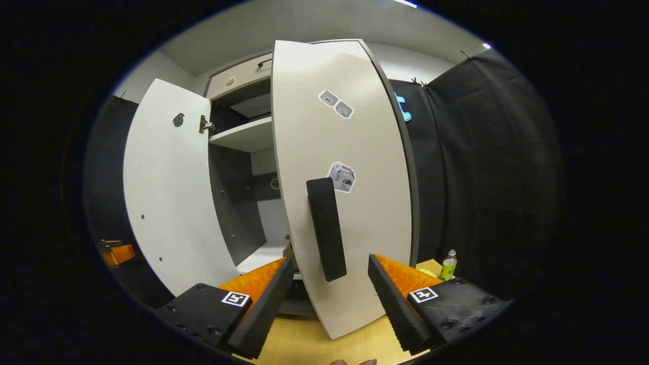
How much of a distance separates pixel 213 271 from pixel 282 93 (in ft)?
1.55

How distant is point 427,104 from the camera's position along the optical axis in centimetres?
88.2

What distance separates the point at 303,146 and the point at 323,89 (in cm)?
13.7

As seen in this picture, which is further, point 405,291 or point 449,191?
point 449,191

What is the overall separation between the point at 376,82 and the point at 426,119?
883mm

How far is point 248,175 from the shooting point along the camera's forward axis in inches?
23.25

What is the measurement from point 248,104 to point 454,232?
1415mm

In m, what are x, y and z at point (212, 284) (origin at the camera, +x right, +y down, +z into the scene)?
(-0.277, 0.273, 0.250)

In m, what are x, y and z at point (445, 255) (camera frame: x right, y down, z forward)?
(0.922, 0.603, 0.882)

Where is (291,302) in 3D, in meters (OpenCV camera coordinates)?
(-0.122, 0.469, 0.428)

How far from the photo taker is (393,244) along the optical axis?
11.78 inches

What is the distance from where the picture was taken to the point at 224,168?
1.432 ft

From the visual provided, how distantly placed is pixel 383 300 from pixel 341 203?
7.65 inches

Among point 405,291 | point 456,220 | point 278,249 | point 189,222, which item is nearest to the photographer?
point 405,291

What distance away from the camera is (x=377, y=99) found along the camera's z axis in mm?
288

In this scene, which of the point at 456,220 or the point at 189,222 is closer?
the point at 189,222

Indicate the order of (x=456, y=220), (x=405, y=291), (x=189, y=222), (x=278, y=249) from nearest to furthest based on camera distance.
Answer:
1. (x=405, y=291)
2. (x=189, y=222)
3. (x=278, y=249)
4. (x=456, y=220)

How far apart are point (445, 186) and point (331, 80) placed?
3.538 ft

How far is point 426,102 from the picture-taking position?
2.893 feet

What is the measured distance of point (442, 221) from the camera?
931 millimetres

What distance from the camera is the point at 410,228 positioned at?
310 mm

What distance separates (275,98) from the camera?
22.4 centimetres

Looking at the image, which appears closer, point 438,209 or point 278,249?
point 278,249
